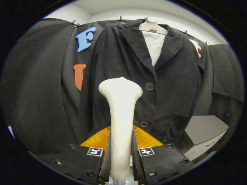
<question>What distance is the spot at pixel [129, 98] from the camera at?</question>
<answer>~5.3 in.</answer>
<question>For this image, is the dark jacket at [169, 85] less than 20 in away from the camera?</question>
<answer>Yes.</answer>
<question>Which is at a greater distance from the camera, the spot at pixel [140, 145] or the spot at pixel [163, 46]?</question>
<answer>The spot at pixel [163, 46].</answer>
<question>Checking: how far is the spot at pixel [189, 81] from my camera right now?</question>
<answer>~7.7 in.</answer>
<question>Camera distance of the spot at pixel [122, 123]?</question>
<answer>~4.5 in.</answer>
